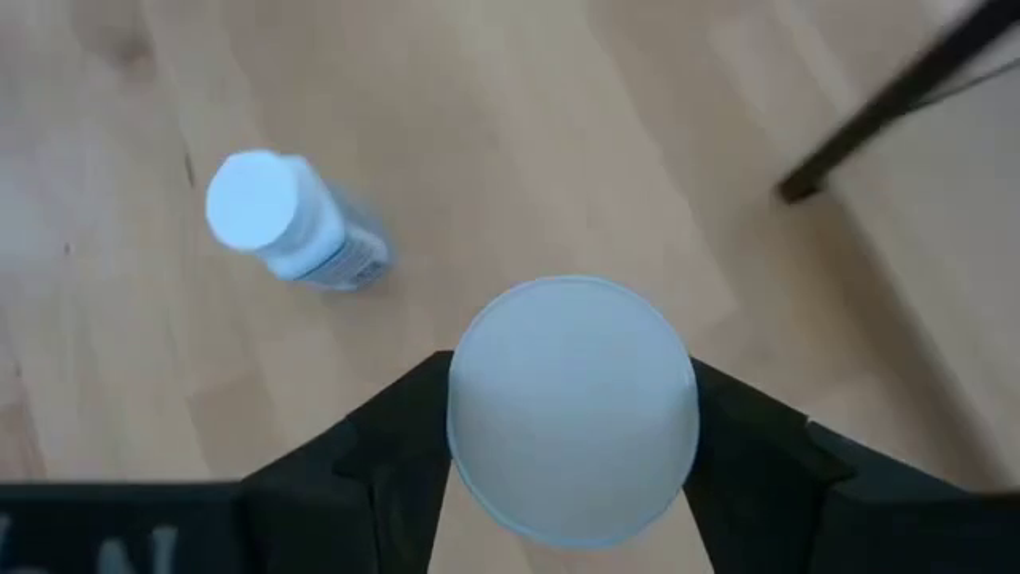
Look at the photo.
Using pixel coordinates with the origin at the top-left corner, does the white cap at (571, 421) have a larger x value than the white bottle at (281, 217)? yes
Would the lens need a shorter focus distance for the white cap at (571, 421) than for the white bottle at (281, 217)? yes
In the camera image, which way does the gripper travel when it goes straight from the white cap at (571, 421) over to the white bottle at (281, 217): right or left? left
Were the two exactly the same model, which would appear bigger in this gripper's view, the white cap at (571, 421) or the white bottle at (281, 217)? the white cap
